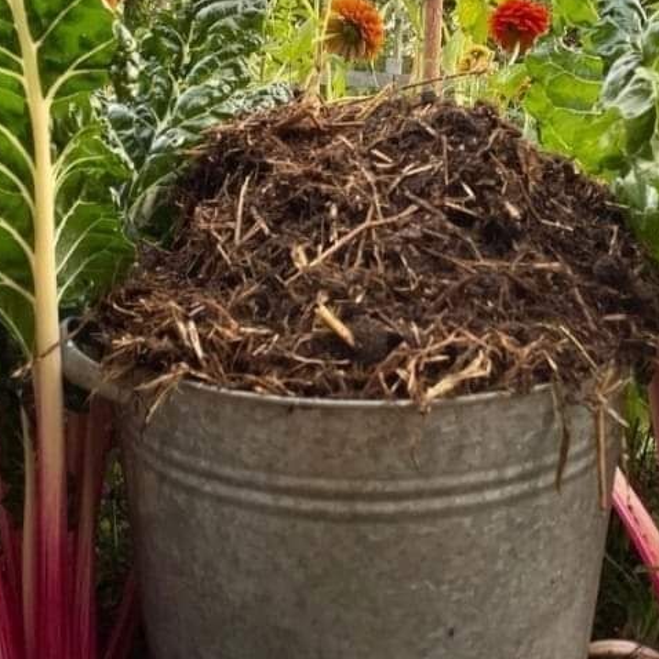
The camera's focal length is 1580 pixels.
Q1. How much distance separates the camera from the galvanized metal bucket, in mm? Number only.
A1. 852

